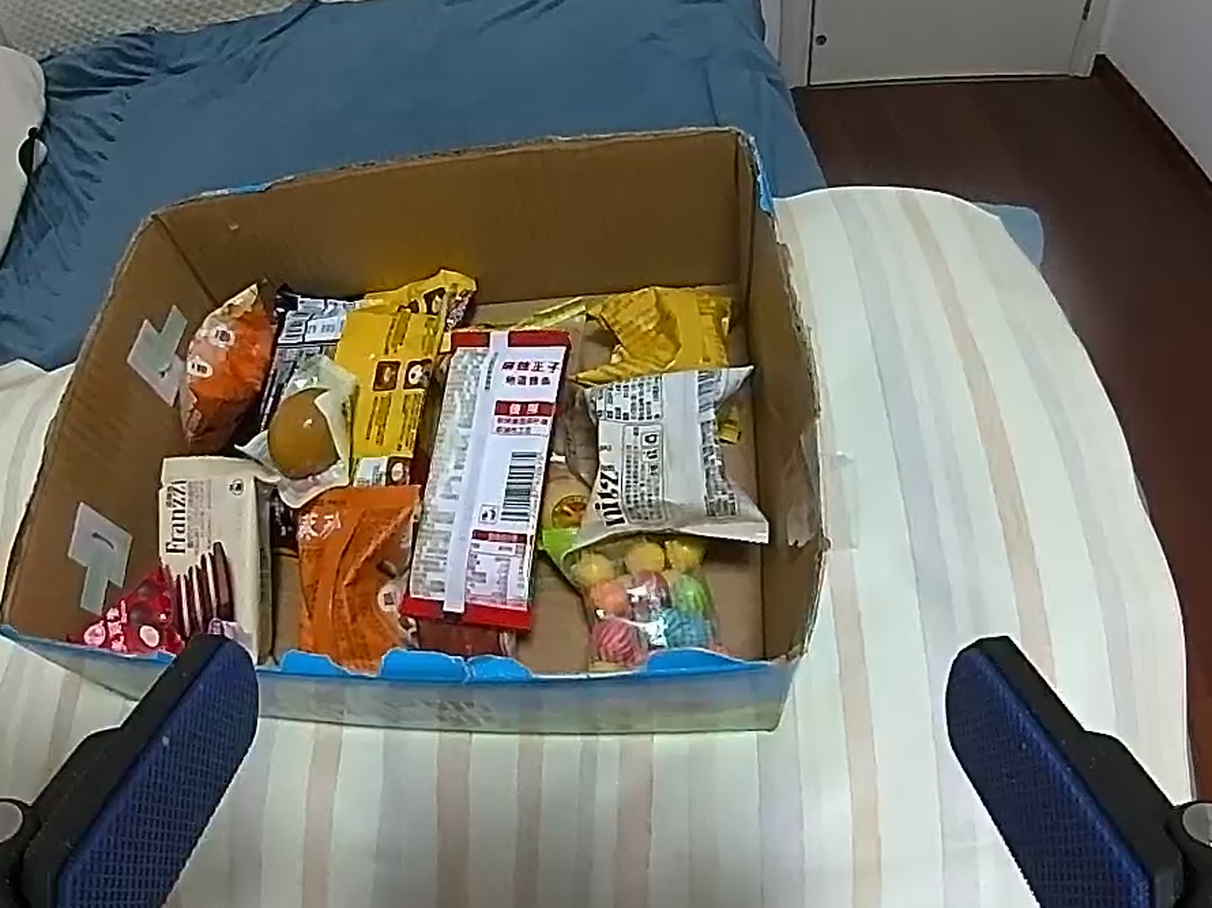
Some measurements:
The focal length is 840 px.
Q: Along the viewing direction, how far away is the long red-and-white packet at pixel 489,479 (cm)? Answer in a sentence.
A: In camera coordinates, the long red-and-white packet at pixel 489,479 has a depth of 39.8 cm.
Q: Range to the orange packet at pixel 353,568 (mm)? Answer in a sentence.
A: The estimated depth of the orange packet at pixel 353,568 from the camera is 382 mm.
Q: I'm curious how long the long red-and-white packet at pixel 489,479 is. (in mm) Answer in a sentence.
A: The longest side of the long red-and-white packet at pixel 489,479 is approximately 148 mm.
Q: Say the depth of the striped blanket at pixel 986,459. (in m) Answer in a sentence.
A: Along the camera's viewing axis, the striped blanket at pixel 986,459 is 0.409 m out.
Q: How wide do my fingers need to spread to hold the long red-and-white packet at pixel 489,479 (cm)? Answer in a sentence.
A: The real-world width of the long red-and-white packet at pixel 489,479 is close to 5.6 cm.
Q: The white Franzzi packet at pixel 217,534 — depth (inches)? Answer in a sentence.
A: Seen from the camera, the white Franzzi packet at pixel 217,534 lies at a depth of 15.3 in.
